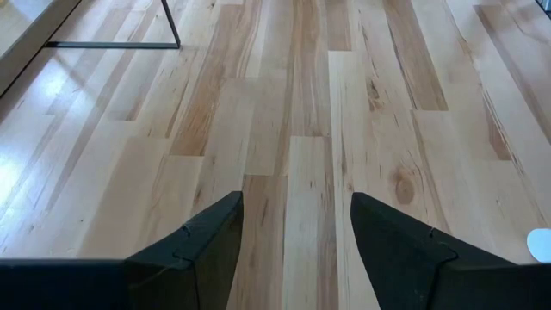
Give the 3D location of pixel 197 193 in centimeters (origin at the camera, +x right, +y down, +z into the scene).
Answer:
(-7.6, 3.4, 26.5)

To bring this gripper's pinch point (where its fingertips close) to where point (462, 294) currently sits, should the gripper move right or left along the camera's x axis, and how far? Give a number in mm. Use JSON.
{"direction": "right", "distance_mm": 26}

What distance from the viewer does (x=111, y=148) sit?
29.6cm

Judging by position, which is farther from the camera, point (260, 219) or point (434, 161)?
point (434, 161)

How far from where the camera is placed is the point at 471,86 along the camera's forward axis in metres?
0.328

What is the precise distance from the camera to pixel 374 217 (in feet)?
0.284

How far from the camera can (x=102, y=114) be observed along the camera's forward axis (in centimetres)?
32.3

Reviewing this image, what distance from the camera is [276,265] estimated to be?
8.95 inches

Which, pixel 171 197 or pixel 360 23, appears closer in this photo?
pixel 171 197

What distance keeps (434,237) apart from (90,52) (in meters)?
0.469

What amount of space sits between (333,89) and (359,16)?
0.520ft

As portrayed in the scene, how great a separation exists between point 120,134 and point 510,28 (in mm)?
527

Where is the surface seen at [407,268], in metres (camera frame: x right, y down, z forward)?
(0.033, 0.028, 0.071)

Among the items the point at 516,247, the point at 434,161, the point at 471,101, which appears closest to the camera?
the point at 516,247

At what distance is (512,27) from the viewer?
385mm

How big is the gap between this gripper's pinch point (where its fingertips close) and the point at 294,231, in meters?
0.140

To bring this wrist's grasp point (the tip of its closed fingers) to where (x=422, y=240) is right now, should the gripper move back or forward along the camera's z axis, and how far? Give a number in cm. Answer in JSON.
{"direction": "back", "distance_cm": 4.1}

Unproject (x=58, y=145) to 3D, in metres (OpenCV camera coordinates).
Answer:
(-0.238, -0.013, 0.301)

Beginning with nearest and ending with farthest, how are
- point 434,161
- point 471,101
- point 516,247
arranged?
point 516,247
point 434,161
point 471,101

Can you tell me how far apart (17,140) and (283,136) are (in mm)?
294

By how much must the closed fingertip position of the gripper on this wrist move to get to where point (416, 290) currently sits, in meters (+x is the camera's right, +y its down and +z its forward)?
(0.024, 0.013, -0.042)

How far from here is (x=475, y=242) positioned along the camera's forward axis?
0.232m

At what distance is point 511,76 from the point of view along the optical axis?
33.4cm

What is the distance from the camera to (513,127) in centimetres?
29.4

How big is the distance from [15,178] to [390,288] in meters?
0.359

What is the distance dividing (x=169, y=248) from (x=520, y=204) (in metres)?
0.306
